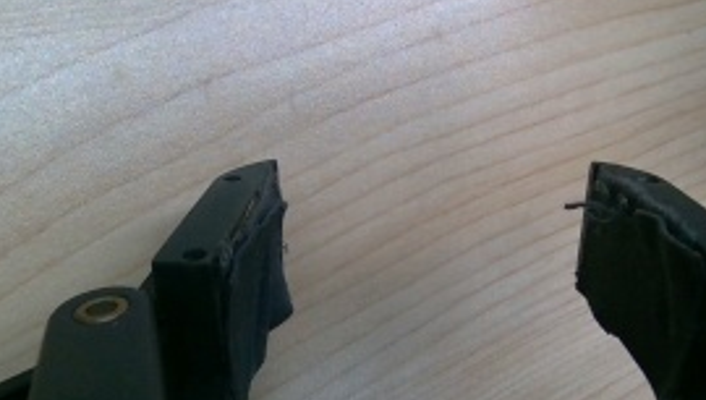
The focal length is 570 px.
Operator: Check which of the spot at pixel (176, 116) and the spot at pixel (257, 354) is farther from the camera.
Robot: the spot at pixel (176, 116)
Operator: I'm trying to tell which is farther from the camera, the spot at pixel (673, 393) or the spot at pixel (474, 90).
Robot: the spot at pixel (474, 90)
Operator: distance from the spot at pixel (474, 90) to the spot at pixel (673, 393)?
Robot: approximately 3.2 inches
